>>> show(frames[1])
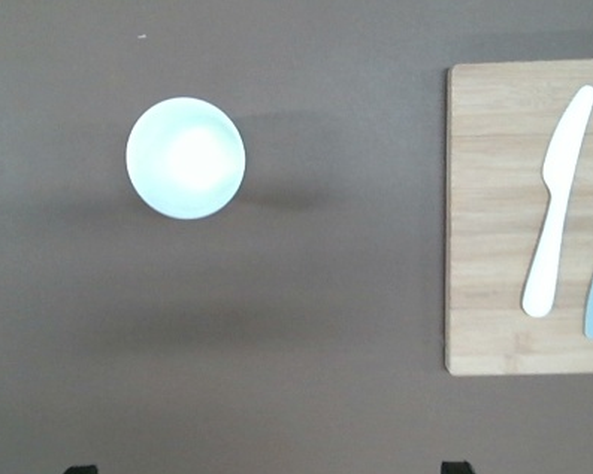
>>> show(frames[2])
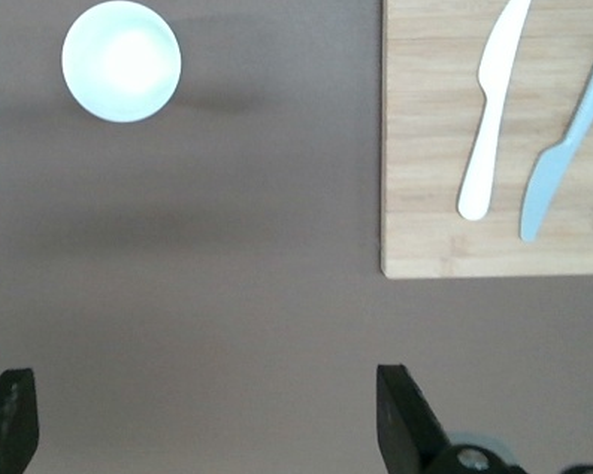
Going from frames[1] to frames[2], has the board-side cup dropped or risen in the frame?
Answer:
risen
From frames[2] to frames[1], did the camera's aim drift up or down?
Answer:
up
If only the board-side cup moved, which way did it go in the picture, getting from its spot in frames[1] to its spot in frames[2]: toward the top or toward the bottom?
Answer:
toward the top
